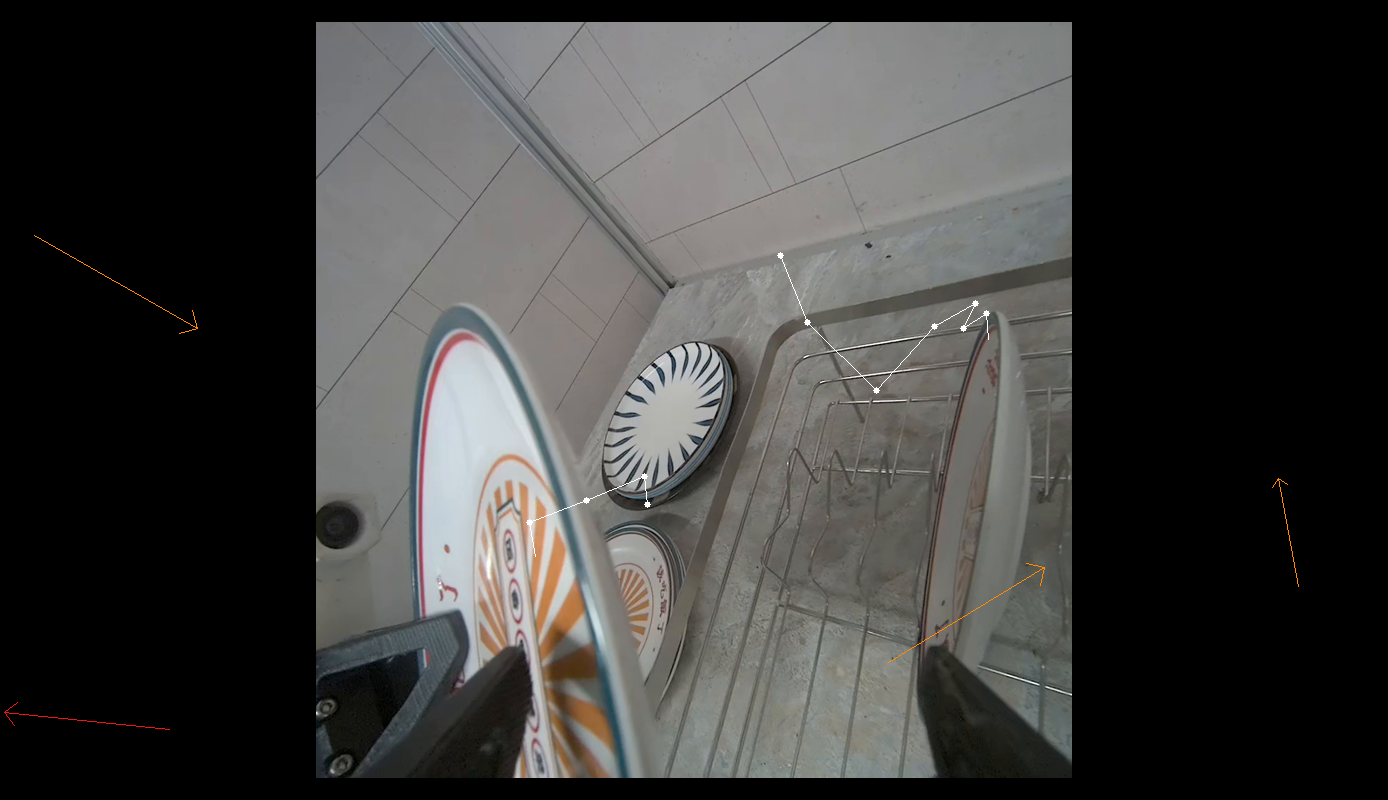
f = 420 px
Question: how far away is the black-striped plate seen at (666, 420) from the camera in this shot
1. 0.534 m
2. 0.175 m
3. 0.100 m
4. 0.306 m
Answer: 1. 0.534 m

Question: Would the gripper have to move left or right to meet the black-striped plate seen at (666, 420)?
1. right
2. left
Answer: 2. left

